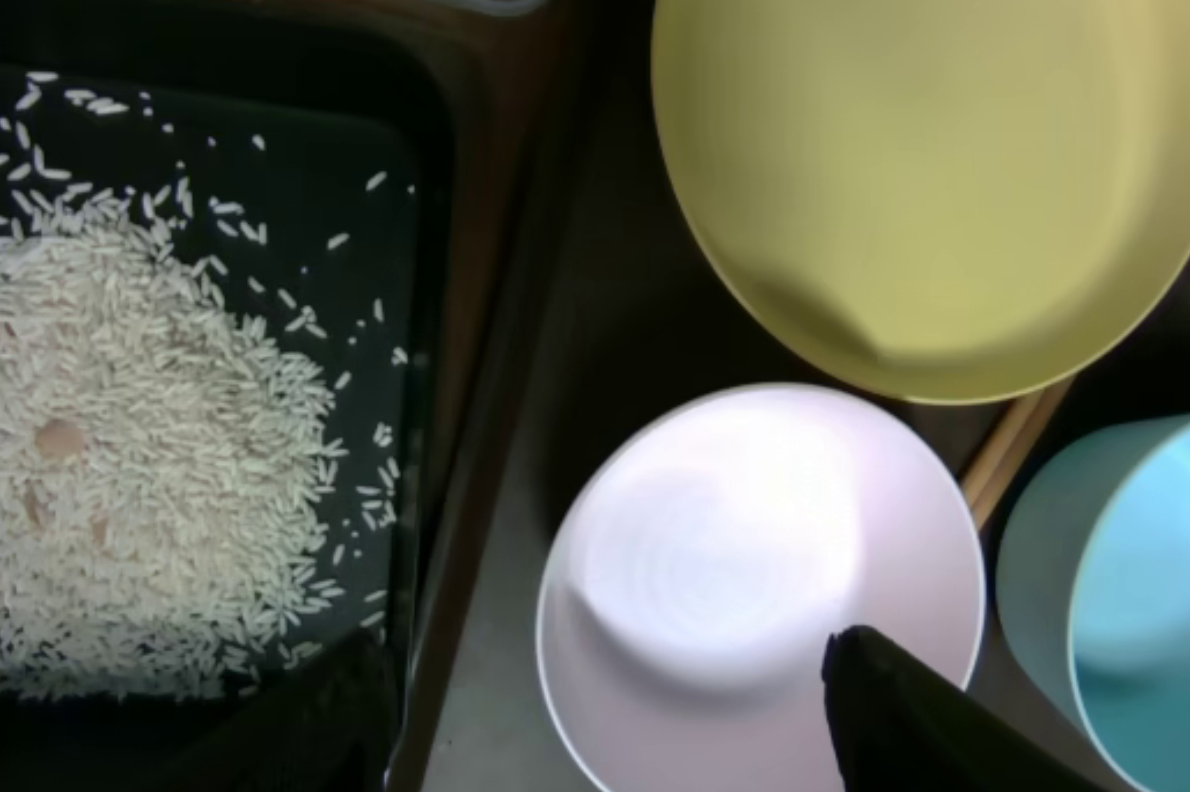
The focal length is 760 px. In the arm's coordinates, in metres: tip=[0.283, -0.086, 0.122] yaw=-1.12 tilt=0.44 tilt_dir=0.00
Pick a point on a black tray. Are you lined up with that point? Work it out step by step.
Black tray: pixel (394, 123)
Going straight down, the gripper lands at: (514, 487)
Offset right in the picture ≈ -0.033 m
Offset up in the picture ≈ 0.104 m
Picture right, in the arm's axes = (cos(yaw), sin(yaw)) = (cos(-1.12), sin(-1.12)) = (0.436, -0.900)
Picture up, in the arm's axes = (-sin(yaw), cos(yaw)) = (0.900, 0.436)
Move = offset right * picture right + offset up * picture up = -0.033 * (0.436, -0.900) + 0.104 * (0.900, 0.436) = (0.079, 0.075) m
New position = tip + move = (0.283, -0.086) + (0.079, 0.075) = (0.362, -0.011) m
Distance to move = sqrt(0.079^2 + 0.075^2) = 0.109 m
Lined up (within 0.02 m)? 0.109 >= 0.02, so no
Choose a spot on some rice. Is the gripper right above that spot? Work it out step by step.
Rice: pixel (116, 450)
Going straight down, the gripper lands at: (514, 487)
Offset right in the picture ≈ -0.104 m
Offset up in the picture ≈ 0.014 m
Picture right, in the arm's axes = (cos(yaw), sin(yaw)) = (cos(-1.12), sin(-1.12)) = (0.436, -0.900)
Picture up, in the arm's axes = (-sin(yaw), cos(yaw)) = (0.900, 0.436)
Move = offset right * picture right + offset up * picture up = -0.104 * (0.436, -0.900) + 0.014 * (0.900, 0.436) = (-0.033, 0.100) m
New position = tip + move = (0.283, -0.086) + (-0.033, 0.100) = (0.250, 0.014) m
Distance to move = sqrt((-0.033)^2 + 0.100^2) = 0.105 m
Lined up (within 0.02 m)? 0.105 >= 0.02, so no
